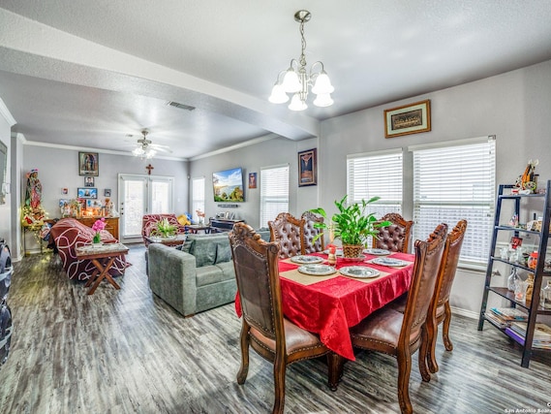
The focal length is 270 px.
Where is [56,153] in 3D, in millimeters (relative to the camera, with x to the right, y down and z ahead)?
(-5610, -1367, 7046)

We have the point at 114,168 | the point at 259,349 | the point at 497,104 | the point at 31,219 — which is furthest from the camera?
the point at 114,168

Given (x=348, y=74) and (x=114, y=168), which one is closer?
(x=348, y=74)

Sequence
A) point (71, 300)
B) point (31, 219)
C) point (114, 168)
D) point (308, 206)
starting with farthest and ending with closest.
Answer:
point (114, 168) → point (31, 219) → point (308, 206) → point (71, 300)

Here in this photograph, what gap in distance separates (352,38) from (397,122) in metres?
1.76

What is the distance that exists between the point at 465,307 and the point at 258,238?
304 centimetres

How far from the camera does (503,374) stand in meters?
2.12

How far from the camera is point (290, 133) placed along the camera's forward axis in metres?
4.57

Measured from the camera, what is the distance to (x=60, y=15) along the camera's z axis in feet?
6.73

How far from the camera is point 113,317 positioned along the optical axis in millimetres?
3149

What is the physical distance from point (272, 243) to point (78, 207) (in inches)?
300

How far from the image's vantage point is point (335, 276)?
2.00 m

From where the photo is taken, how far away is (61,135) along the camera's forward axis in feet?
19.7

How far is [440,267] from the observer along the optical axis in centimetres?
194

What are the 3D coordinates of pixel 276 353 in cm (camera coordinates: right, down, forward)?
(1, 87, 162)

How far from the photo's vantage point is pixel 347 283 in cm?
185

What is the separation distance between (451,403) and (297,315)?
46.9 inches

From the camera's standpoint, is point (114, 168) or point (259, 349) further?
point (114, 168)

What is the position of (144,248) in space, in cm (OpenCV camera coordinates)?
(-362, 115, 760)

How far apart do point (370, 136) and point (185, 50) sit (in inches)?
108

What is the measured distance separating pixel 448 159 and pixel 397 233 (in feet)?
3.62

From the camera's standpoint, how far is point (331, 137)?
179 inches

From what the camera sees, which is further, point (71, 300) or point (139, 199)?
point (139, 199)
